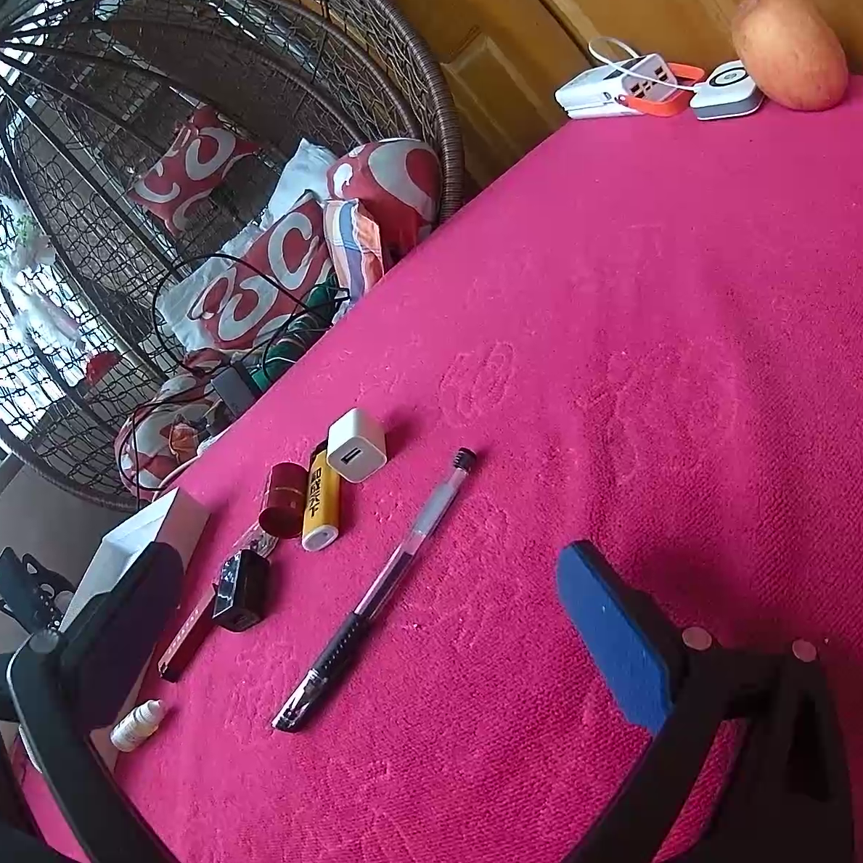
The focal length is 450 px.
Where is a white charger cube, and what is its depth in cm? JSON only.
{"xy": [357, 454], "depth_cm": 23.9}
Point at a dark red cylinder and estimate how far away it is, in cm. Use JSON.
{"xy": [282, 501], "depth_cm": 25.1}
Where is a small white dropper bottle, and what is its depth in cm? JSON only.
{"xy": [136, 724], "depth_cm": 21.1}
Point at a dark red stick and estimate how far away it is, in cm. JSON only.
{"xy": [189, 637], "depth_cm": 25.2}
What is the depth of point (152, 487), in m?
0.612
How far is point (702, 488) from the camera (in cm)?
10.2
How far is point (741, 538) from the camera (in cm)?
8.4
